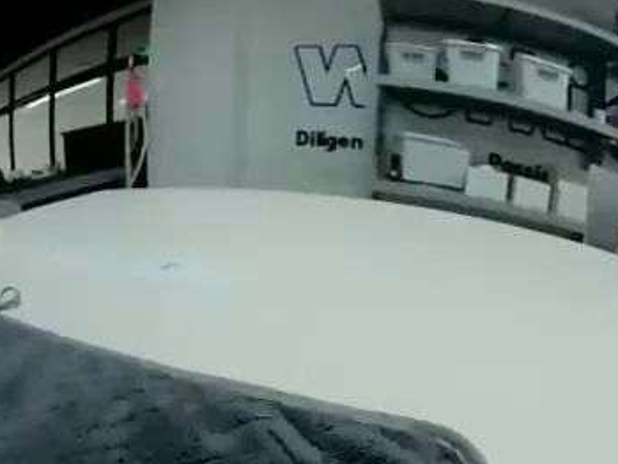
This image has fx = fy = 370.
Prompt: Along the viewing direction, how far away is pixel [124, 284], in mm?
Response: 292

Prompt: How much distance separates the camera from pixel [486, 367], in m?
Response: 0.197

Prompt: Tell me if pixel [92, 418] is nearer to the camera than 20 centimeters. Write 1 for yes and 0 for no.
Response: 1

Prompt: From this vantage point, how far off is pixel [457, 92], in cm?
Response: 169.7

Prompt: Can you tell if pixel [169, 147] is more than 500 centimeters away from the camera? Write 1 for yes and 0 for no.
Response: 0

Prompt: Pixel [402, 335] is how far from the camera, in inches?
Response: 9.1

